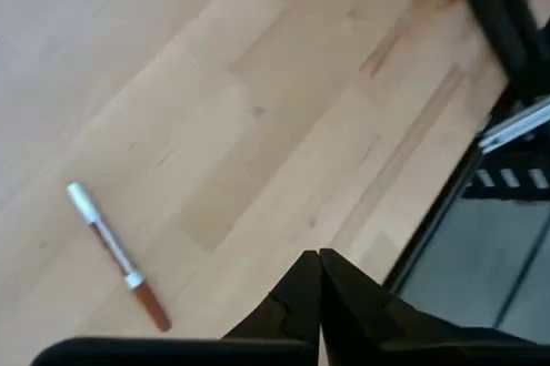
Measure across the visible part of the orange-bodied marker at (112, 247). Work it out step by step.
True size ≈ 13.6 cm
Edge pixels: (70, 184), (167, 329)
Size in pixels = sqrt((167 - 70)^2 + (329 - 184)^2) = 174 px
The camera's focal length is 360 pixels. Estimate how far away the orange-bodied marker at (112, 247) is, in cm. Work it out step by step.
Depth = focal length * true size / size in pixels = 360 * 13.6 / 174 = 28.1 cm
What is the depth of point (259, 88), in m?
0.323
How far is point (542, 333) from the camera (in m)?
1.959
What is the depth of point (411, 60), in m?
0.410
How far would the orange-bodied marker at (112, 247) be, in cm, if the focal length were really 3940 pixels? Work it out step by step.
Depth = focal length * true size / size in pixels = 3940 * 13.6 / 174 = 308.0 cm
